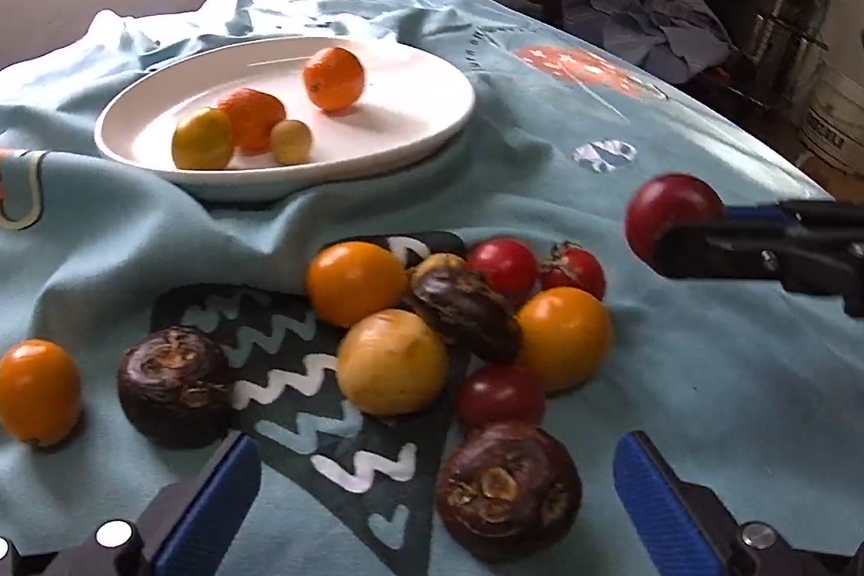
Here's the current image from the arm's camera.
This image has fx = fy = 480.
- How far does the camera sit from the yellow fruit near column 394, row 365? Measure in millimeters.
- approx. 151 millimeters
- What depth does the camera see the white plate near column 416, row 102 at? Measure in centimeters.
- approx. 33.2 centimeters
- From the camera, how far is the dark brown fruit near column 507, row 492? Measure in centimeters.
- approx. 12.9 centimeters
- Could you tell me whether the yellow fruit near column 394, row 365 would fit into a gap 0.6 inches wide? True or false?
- false
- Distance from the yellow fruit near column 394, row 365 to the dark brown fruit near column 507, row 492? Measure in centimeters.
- approx. 5.3 centimeters
